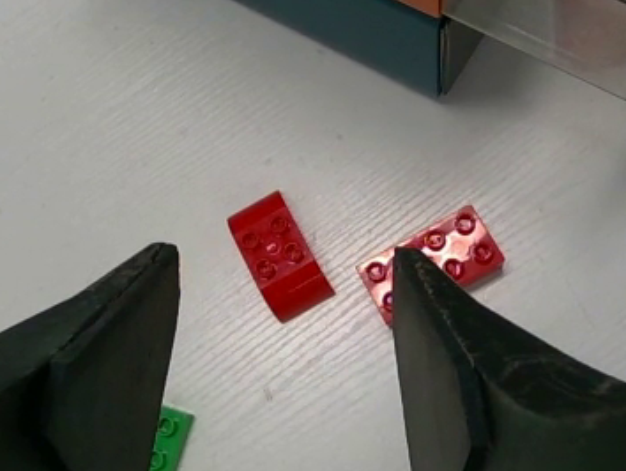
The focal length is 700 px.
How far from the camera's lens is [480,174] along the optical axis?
35.7 centimetres

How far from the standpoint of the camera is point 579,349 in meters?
0.330

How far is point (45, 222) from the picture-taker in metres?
0.395

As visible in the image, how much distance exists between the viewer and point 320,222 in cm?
36.6

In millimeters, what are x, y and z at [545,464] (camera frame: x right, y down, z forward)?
(18, 17, 54)

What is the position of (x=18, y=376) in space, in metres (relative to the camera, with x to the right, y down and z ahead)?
(-0.033, 0.016, 0.078)

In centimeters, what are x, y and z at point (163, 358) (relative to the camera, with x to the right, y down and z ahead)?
(-2.9, 2.4, 13.7)

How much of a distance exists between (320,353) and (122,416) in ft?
0.811

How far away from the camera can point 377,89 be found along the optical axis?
0.378 meters

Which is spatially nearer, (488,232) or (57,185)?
(488,232)

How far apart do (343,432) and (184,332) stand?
0.315ft

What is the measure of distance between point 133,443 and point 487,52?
315mm

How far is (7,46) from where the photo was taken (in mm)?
428

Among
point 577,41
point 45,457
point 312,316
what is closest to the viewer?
point 45,457

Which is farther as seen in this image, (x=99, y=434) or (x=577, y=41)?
(x=577, y=41)

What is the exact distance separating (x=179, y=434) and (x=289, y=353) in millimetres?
66

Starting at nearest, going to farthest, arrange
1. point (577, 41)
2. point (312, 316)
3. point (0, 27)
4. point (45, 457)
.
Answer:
point (45, 457) < point (577, 41) < point (312, 316) < point (0, 27)

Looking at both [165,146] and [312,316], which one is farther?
[165,146]

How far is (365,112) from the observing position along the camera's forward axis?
0.376 m

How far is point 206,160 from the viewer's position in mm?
386

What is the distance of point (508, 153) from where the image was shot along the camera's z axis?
0.357m

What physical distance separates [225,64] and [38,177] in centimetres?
12.8
